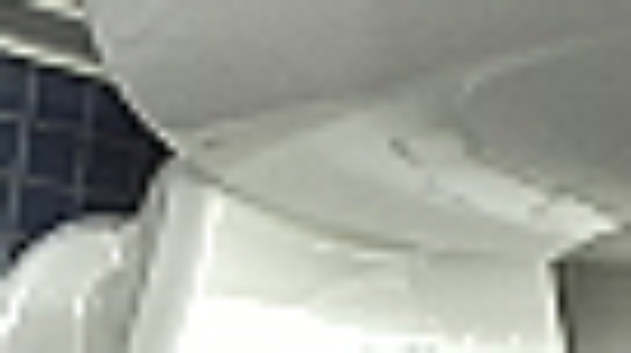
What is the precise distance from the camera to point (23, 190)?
741 millimetres

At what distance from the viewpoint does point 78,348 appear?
703mm

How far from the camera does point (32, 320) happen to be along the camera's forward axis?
698 millimetres

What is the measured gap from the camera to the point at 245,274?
0.39 m

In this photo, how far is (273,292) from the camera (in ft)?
1.29

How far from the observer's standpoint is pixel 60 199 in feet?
2.48

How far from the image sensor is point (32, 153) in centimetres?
75.0

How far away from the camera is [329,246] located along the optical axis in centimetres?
41.0
